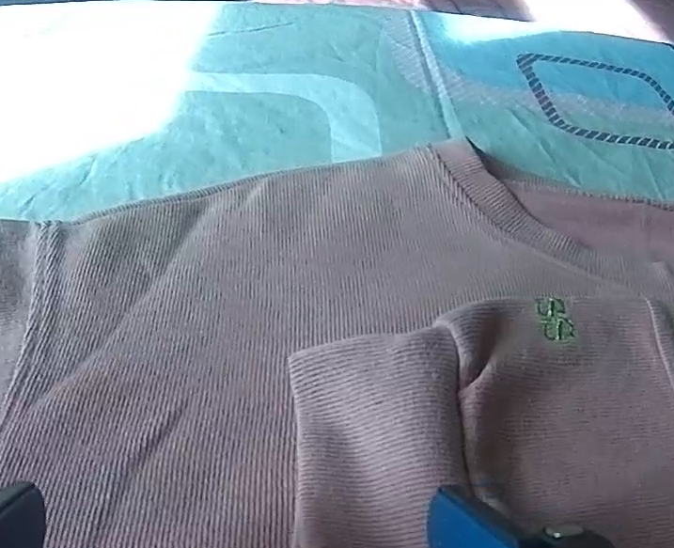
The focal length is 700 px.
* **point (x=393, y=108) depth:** 37.5 cm.
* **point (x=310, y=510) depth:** 18.0 cm.
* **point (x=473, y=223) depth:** 29.2 cm.
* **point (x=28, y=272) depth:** 25.5 cm.
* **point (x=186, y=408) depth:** 21.3 cm.
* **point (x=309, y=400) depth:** 21.1 cm.
